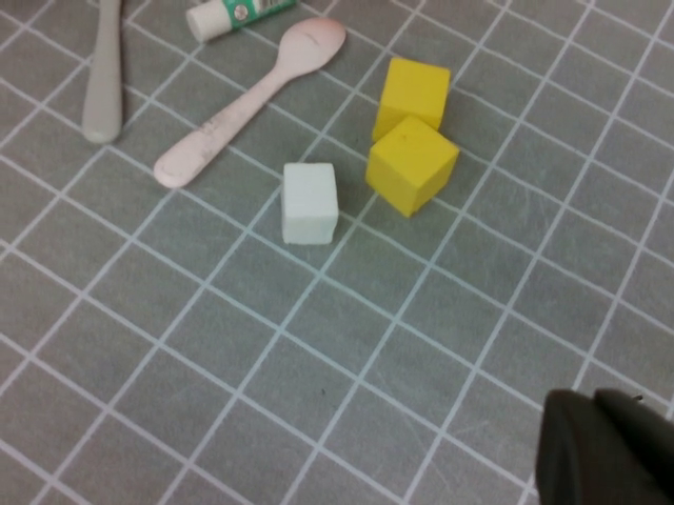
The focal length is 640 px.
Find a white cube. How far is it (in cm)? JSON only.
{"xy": [309, 201], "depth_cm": 33.2}
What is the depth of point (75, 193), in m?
0.364
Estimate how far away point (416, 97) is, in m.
0.367
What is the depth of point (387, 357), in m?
0.341
